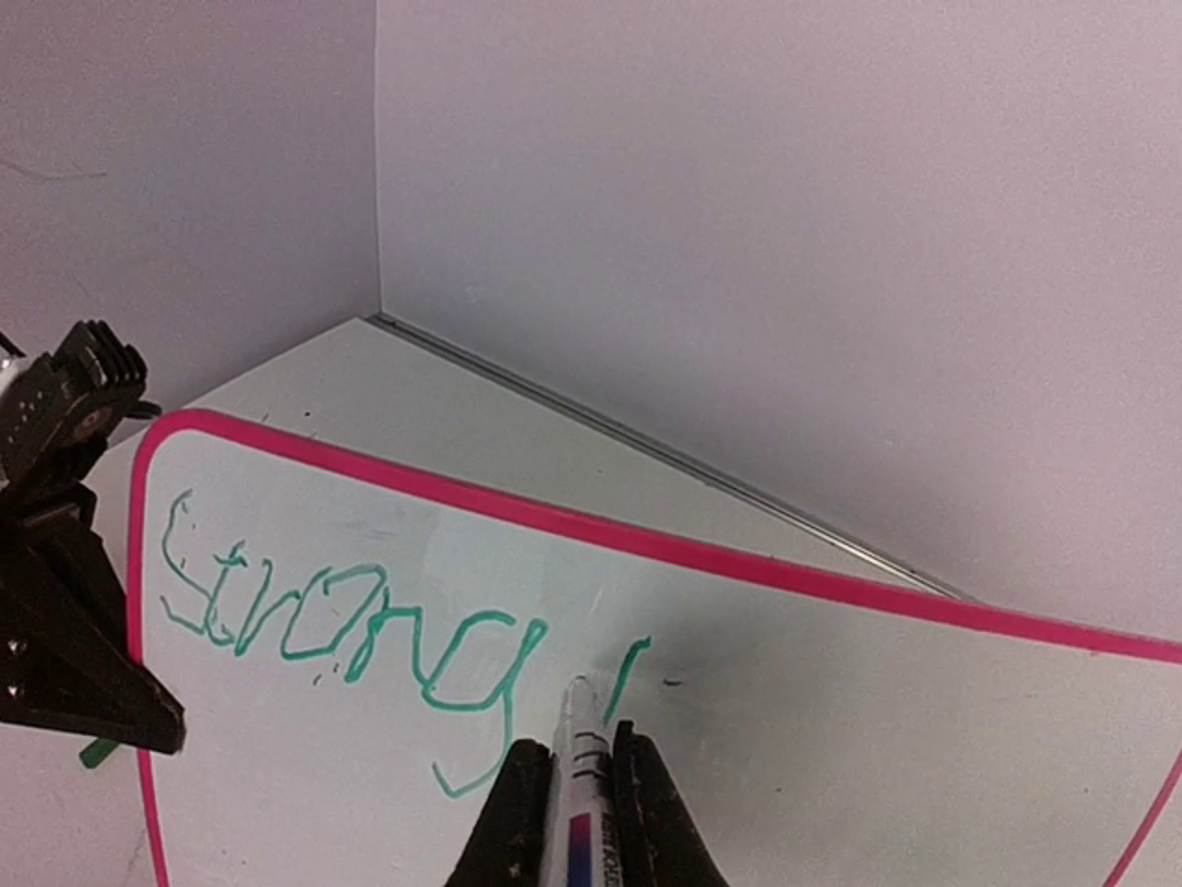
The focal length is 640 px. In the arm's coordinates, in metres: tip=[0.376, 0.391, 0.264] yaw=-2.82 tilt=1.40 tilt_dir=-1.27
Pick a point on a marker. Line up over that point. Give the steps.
Marker: pixel (580, 858)
Going straight down, the gripper lands at: (592, 763)
Gap right in the image: about -0.003 m
Gap up in the image: about -0.023 m
Image right, in the arm's axes = (cos(yaw), sin(yaw)) = (cos(-2.82), sin(-2.82)) = (-0.949, -0.316)
Image up, in the arm's axes = (-sin(yaw), cos(yaw)) = (0.316, -0.949)
Move = gap right * image right + gap up * image up = -0.003 * (-0.949, -0.316) + (-0.023) * (0.316, -0.949) = (-0.004, 0.023) m
New position = tip + move = (0.376, 0.391) + (-0.004, 0.023) = (0.372, 0.414) m
Length of the move = sqrt((-0.004)^2 + 0.023^2) = 0.023 m
Already lined up (within 0.02 m)? 0.023 >= 0.02, so no
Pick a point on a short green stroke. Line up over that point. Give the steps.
Short green stroke: pixel (375, 610)
Going straight down, the gripper lands at: (592, 763)
Gap right in the image: about -0.053 m
Gap up in the image: about 0.060 m
Image right, in the arm's axes = (cos(yaw), sin(yaw)) = (cos(-2.82), sin(-2.82)) = (-0.949, -0.316)
Image up, in the arm's axes = (-sin(yaw), cos(yaw)) = (0.316, -0.949)
Move = gap right * image right + gap up * image up = -0.053 * (-0.949, -0.316) + 0.060 * (0.316, -0.949) = (0.069, -0.040) m
New position = tip + move = (0.376, 0.391) + (0.069, -0.040) = (0.445, 0.351) m
Length of the move = sqrt(0.069^2 + (-0.040)^2) = 0.080 m
Already lined up (within 0.02 m)? 0.080 >= 0.02, so no
